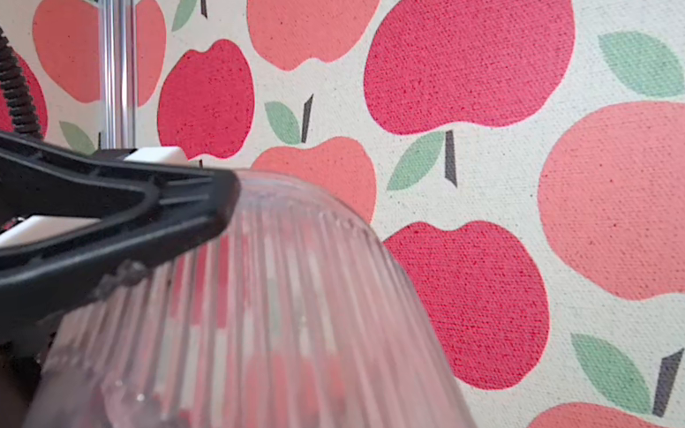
Measure how much further back the spot at pixel (250, 49) is relative to the spot at pixel (403, 119).

~13.3 centimeters.

At what distance from the camera does the spot at pixel (632, 36) appear?

~48.3 centimeters.

What's the as-the-crow-flies distance from the spot at pixel (250, 49) to the spot at pixel (664, 153)?

~44.6 centimeters.

